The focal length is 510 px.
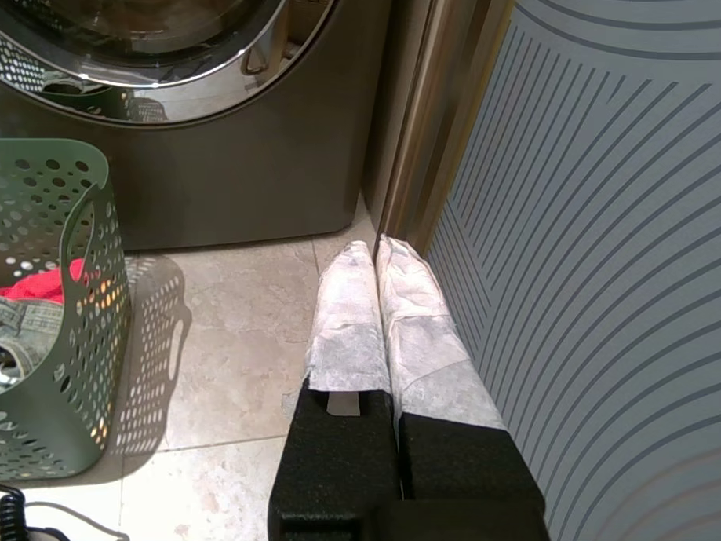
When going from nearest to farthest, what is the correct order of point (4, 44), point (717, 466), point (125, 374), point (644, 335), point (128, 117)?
1. point (717, 466)
2. point (644, 335)
3. point (4, 44)
4. point (128, 117)
5. point (125, 374)

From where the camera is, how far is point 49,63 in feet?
2.02

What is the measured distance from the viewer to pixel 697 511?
0.24 meters

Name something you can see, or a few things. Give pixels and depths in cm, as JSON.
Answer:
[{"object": "striped panel", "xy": [653, 268], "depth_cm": 25.2}]

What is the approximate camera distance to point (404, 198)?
0.39 meters

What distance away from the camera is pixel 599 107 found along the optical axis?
279 millimetres

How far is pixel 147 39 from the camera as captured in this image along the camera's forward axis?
63.6 centimetres

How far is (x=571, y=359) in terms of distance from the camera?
320 millimetres

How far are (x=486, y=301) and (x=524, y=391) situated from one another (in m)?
0.08

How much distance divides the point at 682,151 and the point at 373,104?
27.65 inches

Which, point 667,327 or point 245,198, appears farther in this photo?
point 245,198

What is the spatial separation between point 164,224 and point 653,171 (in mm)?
791

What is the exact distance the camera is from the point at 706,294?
0.23m

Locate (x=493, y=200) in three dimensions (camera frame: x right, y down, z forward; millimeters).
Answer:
(101, -54, 394)

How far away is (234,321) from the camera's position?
2.843 feet

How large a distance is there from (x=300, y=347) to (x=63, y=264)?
425 mm

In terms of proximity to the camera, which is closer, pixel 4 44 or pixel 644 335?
pixel 644 335

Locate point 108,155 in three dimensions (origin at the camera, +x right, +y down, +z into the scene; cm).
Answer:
(-38.2, -17.4, 74.8)
